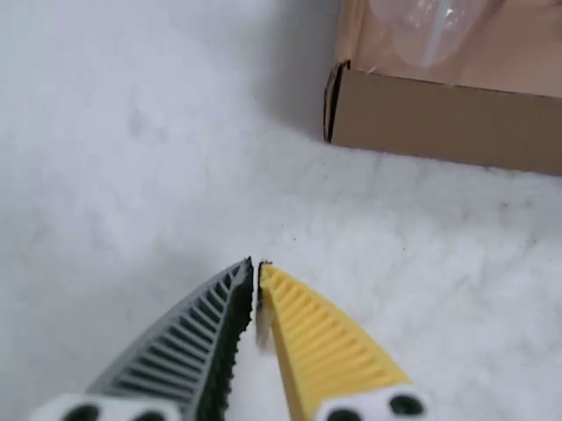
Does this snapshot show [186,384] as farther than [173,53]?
No

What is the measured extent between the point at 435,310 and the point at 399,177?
6.0cm

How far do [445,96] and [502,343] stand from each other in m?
0.10

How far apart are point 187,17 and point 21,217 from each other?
140 millimetres

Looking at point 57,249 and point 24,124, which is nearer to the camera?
point 57,249

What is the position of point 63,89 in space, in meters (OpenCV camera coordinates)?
(-0.115, -0.064, 0.209)

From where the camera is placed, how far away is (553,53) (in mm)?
214

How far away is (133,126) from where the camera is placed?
198 millimetres

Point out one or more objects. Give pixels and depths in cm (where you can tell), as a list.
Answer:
- clear bottle (429,26)
- box (439,118): 15.6 cm

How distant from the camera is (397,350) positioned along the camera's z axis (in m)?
0.15

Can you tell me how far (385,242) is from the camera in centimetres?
16.9

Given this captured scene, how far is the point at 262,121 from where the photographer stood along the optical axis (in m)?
0.20

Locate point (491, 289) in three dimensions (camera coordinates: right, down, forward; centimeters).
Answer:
(8.4, 3.1, 15.9)

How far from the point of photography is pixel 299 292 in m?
0.12

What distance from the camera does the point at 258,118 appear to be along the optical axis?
0.20 m

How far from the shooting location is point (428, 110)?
0.15m

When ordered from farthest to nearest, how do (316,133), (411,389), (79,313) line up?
(316,133) > (79,313) > (411,389)

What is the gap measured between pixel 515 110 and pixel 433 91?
32mm
